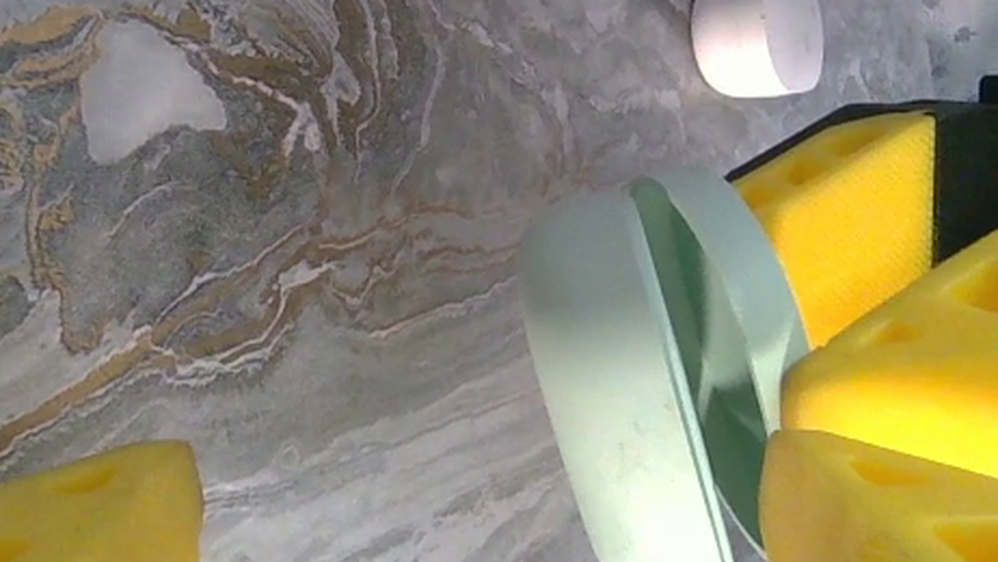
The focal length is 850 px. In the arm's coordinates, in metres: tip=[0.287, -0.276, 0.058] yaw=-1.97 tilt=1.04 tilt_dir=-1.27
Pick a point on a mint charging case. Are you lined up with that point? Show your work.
Mint charging case: pixel (627, 379)
Spot straight below the gripper: (228, 439)
Offset right in the picture ≈ 0.020 m
Offset up in the picture ≈ 0.009 m
Picture right, in the arm's axes = (cos(yaw), sin(yaw)) = (cos(-1.97), sin(-1.97)) = (-0.389, -0.921)
Picture up, in the arm's axes = (-sin(yaw), cos(yaw)) = (0.921, -0.389)
Move = offset right * picture right + offset up * picture up = 0.020 * (-0.389, -0.921) + 0.009 * (0.921, -0.389) = (0.001, -0.022) m
New position = tip + move = (0.287, -0.276) + (0.001, -0.022) = (0.288, -0.298) m
Length of the move = sqrt(0.001^2 + (-0.022)^2) = 0.022 m
Lined up (within 0.02 m)? 0.022 >= 0.02, so no
